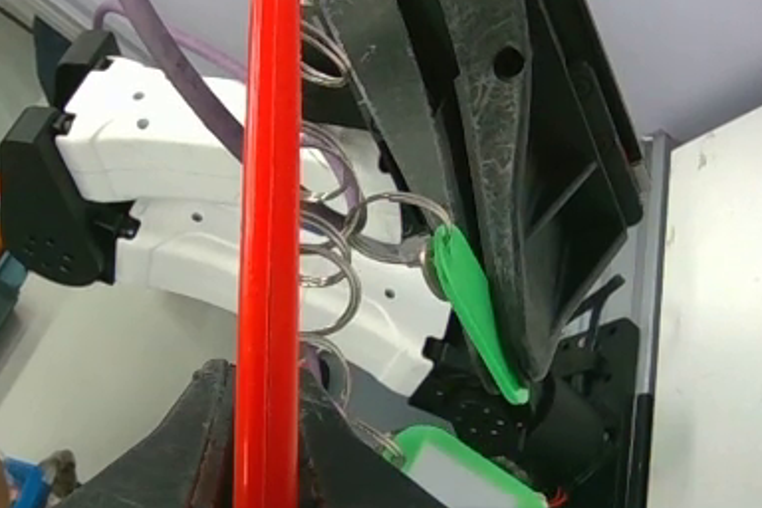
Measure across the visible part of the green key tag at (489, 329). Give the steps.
Actual size ≈ 4.7 cm
Endpoints: (435, 231), (529, 399)
Size in pixels = √((529 − 435)² + (399 − 231)²) = 193 px
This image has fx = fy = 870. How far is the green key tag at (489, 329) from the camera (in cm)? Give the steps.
Depth = focal length × actual size / size in pixels = 870 × 4.7 / 193 = 21.2 cm
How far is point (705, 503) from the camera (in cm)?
47.7
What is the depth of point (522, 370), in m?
0.203
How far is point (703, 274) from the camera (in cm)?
57.9
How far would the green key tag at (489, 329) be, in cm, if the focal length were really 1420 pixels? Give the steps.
Depth = focal length × actual size / size in pixels = 1420 × 4.7 / 193 = 34.6 cm
